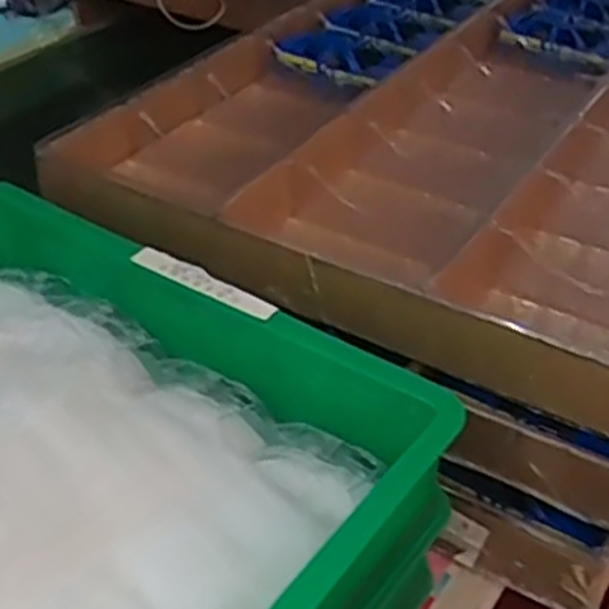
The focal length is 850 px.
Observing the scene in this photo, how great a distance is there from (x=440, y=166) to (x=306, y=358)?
306 mm

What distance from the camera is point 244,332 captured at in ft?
1.534

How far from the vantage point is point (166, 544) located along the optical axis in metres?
0.379

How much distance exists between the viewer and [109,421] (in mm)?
421

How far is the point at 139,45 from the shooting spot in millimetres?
1233

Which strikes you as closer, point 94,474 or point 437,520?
point 94,474

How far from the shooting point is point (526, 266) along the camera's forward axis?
52.2 centimetres

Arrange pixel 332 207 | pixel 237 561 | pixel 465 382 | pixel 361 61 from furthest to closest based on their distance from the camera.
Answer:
pixel 361 61 > pixel 332 207 > pixel 465 382 > pixel 237 561

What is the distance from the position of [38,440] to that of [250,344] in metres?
0.123

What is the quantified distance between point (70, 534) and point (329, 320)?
0.685 ft

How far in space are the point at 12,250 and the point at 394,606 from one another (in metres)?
0.334

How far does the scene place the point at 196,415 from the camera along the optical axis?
1.512 ft

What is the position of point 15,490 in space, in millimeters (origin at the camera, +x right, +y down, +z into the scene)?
(-126, 82, 380)

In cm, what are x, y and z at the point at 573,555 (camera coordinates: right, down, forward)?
(15.3, 14.3, 46.2)

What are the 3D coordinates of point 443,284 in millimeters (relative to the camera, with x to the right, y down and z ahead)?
(93, -13, 562)

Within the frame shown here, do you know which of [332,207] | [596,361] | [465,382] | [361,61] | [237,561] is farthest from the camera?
[361,61]

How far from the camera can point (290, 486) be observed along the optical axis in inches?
16.48

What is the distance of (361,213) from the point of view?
0.589m

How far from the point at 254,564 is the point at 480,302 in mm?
257

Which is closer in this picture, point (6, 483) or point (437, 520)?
point (6, 483)

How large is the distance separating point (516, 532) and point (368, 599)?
0.345 feet

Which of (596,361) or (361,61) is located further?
(361,61)

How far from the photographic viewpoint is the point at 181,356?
0.509m
